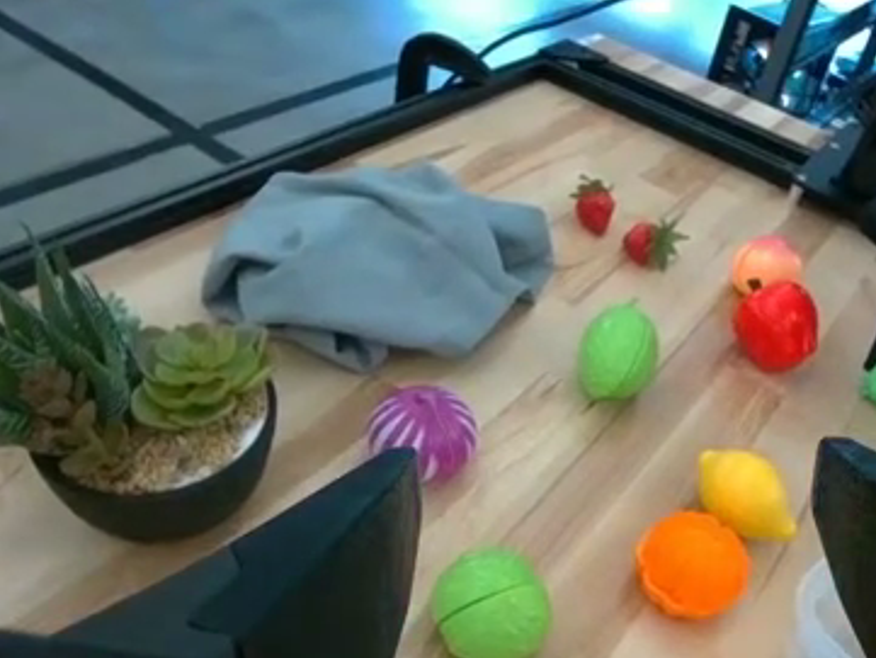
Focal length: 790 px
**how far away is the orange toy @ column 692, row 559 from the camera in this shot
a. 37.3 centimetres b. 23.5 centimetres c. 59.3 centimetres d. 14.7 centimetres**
a

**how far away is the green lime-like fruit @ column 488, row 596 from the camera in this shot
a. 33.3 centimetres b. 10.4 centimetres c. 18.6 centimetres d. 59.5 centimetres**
a

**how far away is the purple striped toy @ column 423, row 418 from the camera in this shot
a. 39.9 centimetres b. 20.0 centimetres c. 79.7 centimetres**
a

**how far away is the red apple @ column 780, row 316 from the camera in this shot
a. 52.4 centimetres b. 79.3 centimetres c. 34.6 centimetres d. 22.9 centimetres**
a

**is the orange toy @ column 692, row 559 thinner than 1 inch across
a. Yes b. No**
b

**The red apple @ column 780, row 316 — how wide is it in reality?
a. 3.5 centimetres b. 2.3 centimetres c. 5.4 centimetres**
c

